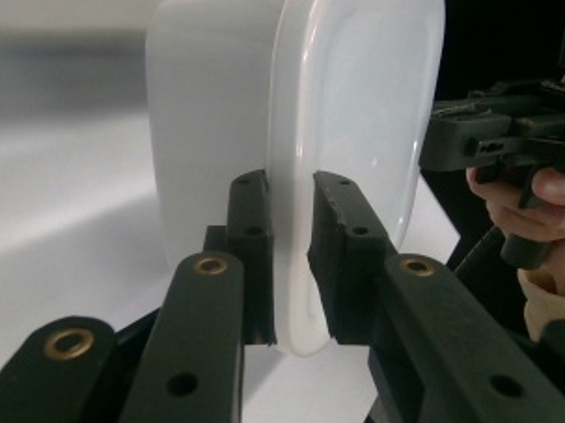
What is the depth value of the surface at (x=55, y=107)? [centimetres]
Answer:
In camera coordinates, the surface at (x=55, y=107) has a depth of 21.1 cm.
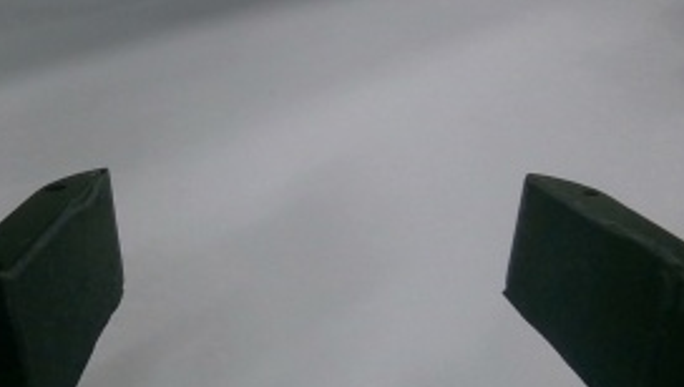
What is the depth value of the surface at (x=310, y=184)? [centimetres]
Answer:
In camera coordinates, the surface at (x=310, y=184) has a depth of 18.0 cm.
